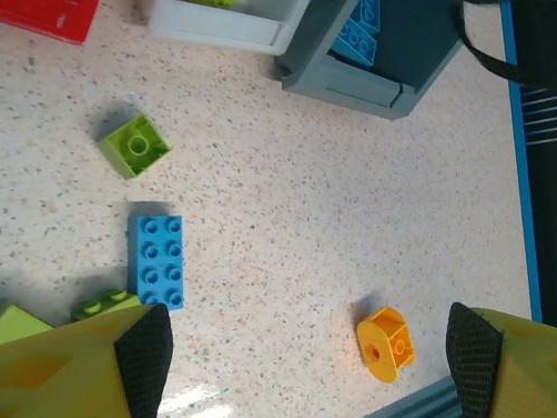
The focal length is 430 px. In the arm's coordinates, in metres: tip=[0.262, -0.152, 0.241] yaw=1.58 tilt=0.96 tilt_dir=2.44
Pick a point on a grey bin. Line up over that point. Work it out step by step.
Grey bin: pixel (418, 41)
Going straight down, the gripper lands at: (50, 279)
Offset right in the image: about 0.291 m
Offset up in the image: about 0.230 m
Image right, in the arm's axes = (cos(yaw), sin(yaw)) = (cos(1.58), sin(1.58)) = (-0.009, 1.000)
Image up, in the arm's axes = (-sin(yaw), cos(yaw)) = (-1.000, -0.009)
Move = offset right * image right + offset up * image up = 0.291 * (-0.009, 1.000) + 0.230 * (-1.000, -0.009) = (-0.233, 0.289) m
Goal = tip + move = (0.262, -0.152) + (-0.233, 0.289) = (0.029, 0.137) m
Distance to move = sqrt((-0.233)^2 + 0.289^2) = 0.371 m
Lined up to begin with (within 0.02 m)? 0.371 >= 0.02, so no
